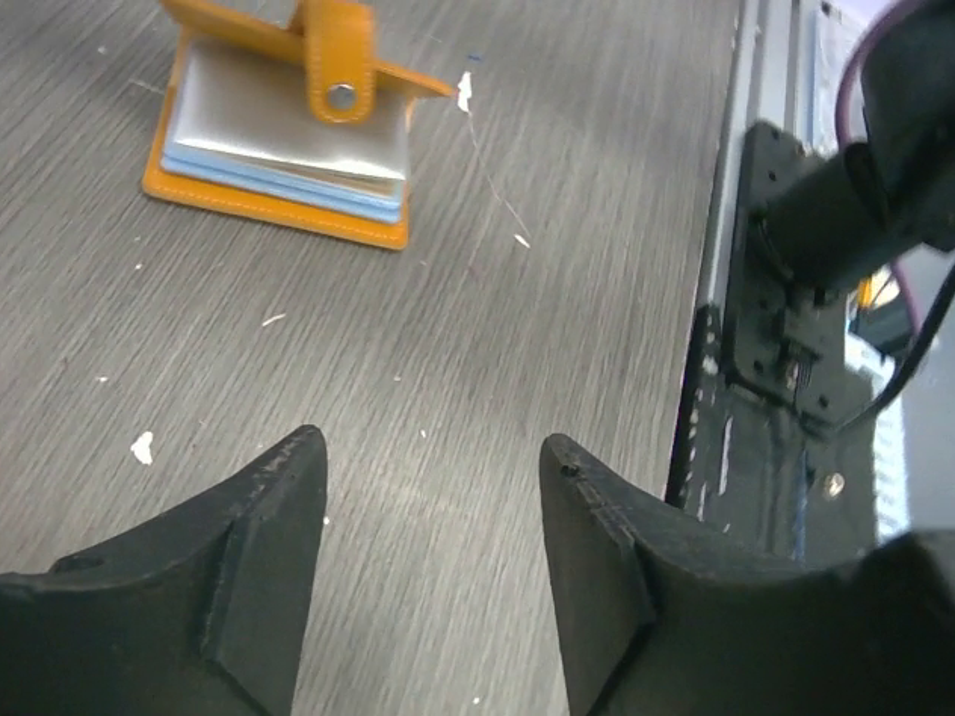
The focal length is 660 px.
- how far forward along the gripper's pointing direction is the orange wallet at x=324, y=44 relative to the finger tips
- 127mm
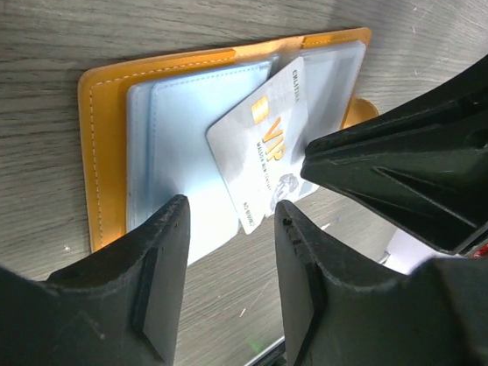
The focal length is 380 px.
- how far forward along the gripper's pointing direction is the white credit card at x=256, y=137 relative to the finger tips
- 29mm
